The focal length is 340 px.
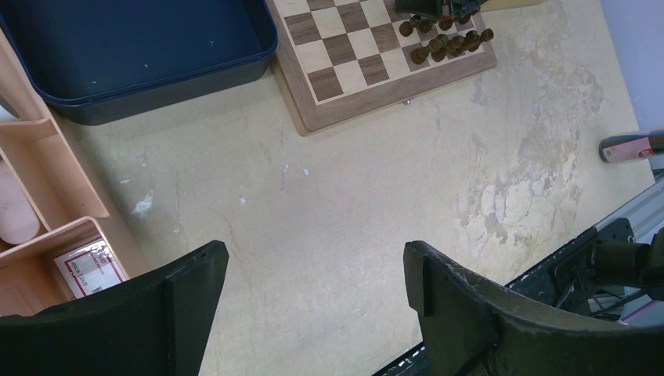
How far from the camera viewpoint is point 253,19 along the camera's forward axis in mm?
333

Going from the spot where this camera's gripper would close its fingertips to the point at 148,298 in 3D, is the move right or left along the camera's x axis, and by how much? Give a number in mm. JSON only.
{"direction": "left", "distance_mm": 40}

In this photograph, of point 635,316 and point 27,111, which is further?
point 635,316

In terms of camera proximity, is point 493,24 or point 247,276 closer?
point 247,276

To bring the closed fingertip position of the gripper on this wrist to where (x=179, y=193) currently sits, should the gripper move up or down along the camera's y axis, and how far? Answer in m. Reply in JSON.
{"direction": "up", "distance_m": 0.023}

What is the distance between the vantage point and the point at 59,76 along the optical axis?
27.6 centimetres

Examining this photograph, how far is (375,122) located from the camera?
390 mm

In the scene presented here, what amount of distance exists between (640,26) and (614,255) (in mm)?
424

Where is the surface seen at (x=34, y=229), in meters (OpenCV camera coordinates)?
(-0.200, 0.025, 0.220)

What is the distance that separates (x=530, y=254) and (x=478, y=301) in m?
0.46

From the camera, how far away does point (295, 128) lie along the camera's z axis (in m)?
0.35

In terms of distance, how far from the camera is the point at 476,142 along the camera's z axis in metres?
0.45

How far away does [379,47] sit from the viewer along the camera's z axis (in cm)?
37.0

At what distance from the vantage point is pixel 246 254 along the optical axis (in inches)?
12.74

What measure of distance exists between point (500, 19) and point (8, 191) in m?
0.58

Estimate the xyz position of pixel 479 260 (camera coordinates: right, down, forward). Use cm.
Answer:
(18.4, 8.9, 43.4)

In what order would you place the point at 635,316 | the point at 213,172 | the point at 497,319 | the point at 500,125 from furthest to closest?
the point at 635,316, the point at 500,125, the point at 213,172, the point at 497,319

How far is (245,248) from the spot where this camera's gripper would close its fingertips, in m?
0.20

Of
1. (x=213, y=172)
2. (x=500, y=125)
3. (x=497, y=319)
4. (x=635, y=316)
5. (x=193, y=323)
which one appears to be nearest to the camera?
(x=497, y=319)

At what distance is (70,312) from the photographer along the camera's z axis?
0.229ft

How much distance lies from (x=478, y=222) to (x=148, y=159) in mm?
387

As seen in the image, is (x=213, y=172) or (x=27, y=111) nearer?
(x=27, y=111)

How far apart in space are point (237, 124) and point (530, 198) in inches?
16.18

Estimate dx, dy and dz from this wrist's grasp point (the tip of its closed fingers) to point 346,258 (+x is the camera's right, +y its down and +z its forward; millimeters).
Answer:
(18, 47, 215)

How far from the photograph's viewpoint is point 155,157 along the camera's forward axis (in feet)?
0.98

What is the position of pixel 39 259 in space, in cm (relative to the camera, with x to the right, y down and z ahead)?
(-22.2, 5.1, 24.8)

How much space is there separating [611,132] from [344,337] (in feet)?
1.87
